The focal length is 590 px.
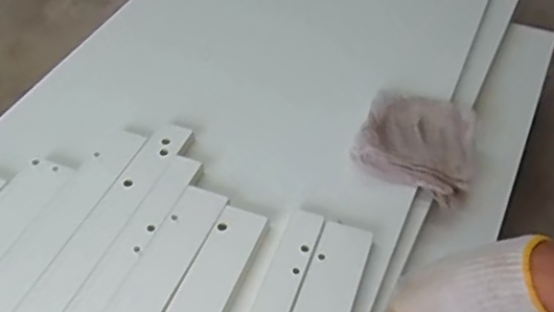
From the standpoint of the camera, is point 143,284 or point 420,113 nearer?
point 143,284

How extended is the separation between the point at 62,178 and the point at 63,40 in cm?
62.1

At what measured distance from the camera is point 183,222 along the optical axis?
2.328ft

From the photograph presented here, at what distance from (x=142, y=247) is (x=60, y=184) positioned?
5.97 inches

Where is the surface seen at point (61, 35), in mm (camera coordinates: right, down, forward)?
(-472, -264, 1297)

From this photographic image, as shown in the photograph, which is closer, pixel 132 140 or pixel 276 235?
pixel 276 235

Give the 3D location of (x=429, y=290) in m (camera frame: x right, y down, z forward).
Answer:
(0.108, 0.095, 0.421)

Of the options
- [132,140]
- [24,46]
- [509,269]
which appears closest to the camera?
[509,269]

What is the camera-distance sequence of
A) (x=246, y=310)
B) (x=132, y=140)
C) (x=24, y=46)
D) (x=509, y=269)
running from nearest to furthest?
(x=509, y=269), (x=246, y=310), (x=132, y=140), (x=24, y=46)

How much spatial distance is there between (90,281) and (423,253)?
403 millimetres

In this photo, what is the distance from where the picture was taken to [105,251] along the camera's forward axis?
2.246ft

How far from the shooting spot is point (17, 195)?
29.06 inches

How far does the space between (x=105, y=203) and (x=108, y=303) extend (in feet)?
0.464

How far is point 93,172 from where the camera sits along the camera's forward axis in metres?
0.766

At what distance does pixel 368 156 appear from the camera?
0.756 metres

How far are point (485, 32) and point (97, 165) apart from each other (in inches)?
26.05

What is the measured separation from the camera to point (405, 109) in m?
0.826

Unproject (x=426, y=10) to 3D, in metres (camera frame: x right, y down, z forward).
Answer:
(0.270, -0.261, 1.069)

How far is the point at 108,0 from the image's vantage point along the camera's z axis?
139.0cm

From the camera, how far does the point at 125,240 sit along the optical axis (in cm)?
69.5

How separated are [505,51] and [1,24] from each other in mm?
1070

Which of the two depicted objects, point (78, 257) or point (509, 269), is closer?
point (509, 269)

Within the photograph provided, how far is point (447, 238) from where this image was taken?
2.461 ft
